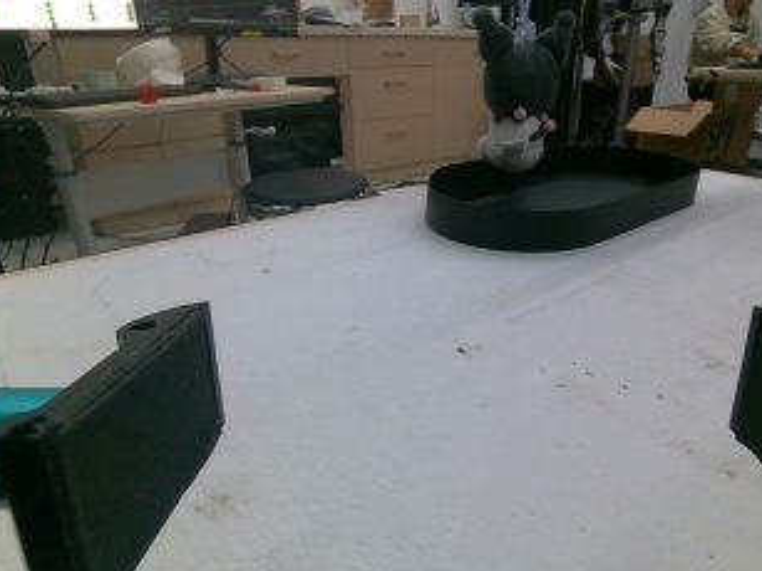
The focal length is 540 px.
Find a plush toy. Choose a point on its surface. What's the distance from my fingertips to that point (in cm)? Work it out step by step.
Where the fingertips would meet: pixel (468, 333), depth ≈ 11.4 cm
Plush toy: pixel (524, 63), depth ≈ 46.8 cm
Ahead = object depth - fingertip depth = 46.8 - 11.4 = 35.4 cm
Right of the fingertips ≈ 8.0 cm
Down from the fingertips ≈ -21.2 cm
Straight-line distance = √(ahead² + right² + down²) = √(35.4² + 8.0² + (-21.2)²) = 42.0 cm
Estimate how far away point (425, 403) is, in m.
0.223
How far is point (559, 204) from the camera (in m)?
0.489
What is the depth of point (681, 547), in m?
0.159
